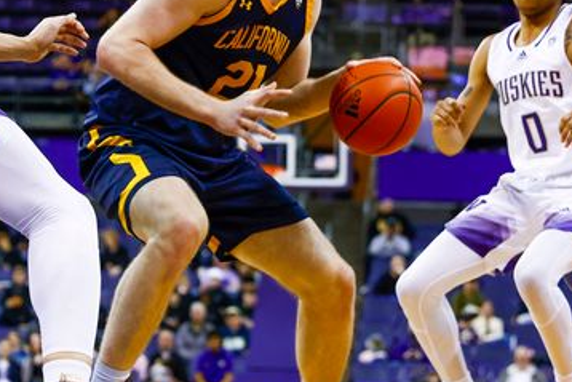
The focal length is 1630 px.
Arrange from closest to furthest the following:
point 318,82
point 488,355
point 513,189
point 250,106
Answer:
point 250,106
point 318,82
point 513,189
point 488,355

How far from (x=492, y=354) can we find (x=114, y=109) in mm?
8923

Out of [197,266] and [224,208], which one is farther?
[197,266]

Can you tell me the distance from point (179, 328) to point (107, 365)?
31.6 feet

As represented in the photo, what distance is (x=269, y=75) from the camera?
18.1 feet

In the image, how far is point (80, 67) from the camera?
717 inches

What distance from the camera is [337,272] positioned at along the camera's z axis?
17.1 ft

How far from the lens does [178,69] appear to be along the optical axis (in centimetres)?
519

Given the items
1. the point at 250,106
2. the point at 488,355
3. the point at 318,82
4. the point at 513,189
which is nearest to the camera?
the point at 250,106

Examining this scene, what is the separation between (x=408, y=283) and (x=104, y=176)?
1612 mm

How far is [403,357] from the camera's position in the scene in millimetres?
14079

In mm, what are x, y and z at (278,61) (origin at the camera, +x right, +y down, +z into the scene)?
(-24, -431, 5432)

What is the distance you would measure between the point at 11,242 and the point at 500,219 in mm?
10863

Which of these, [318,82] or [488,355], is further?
[488,355]

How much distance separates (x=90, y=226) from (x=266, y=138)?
624mm

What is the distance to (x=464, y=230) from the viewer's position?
637 centimetres

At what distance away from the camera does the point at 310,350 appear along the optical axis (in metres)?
5.37

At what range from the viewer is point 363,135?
217 inches

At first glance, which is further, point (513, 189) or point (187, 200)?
point (513, 189)

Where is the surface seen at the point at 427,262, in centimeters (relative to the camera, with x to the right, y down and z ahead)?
(54, 27, 628)

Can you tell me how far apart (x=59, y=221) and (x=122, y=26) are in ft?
2.83

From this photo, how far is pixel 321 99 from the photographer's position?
5.49 metres

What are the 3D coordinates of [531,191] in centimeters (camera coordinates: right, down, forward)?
(96, 0, 641)
